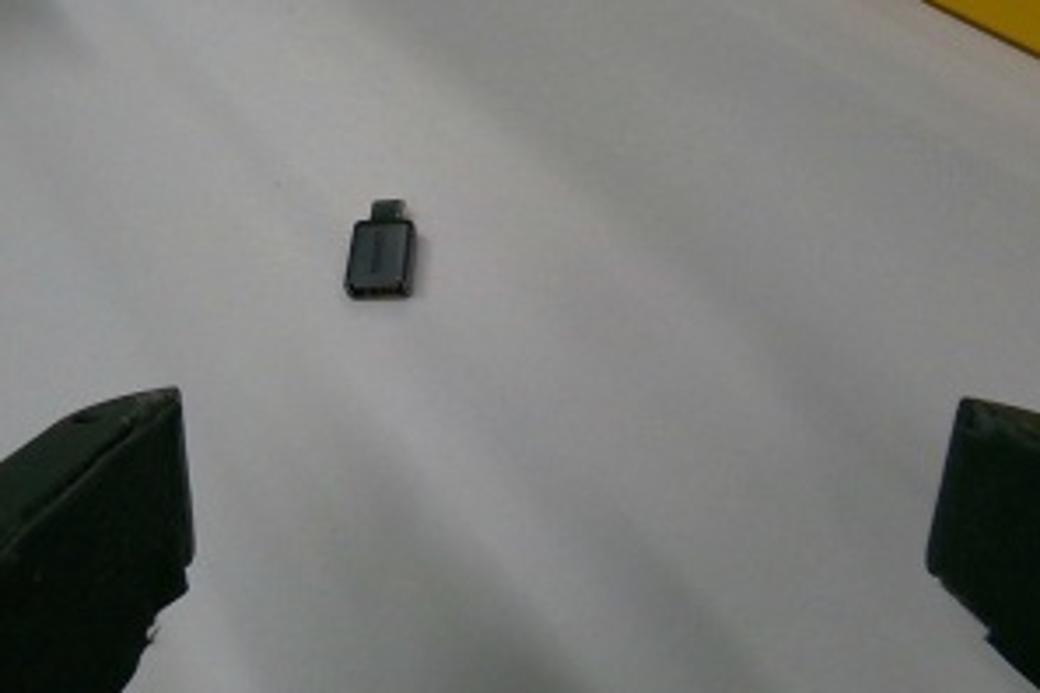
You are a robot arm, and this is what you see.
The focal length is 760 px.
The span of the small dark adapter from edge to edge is 0.015 metres.
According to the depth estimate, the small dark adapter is 0.175 metres from the camera.
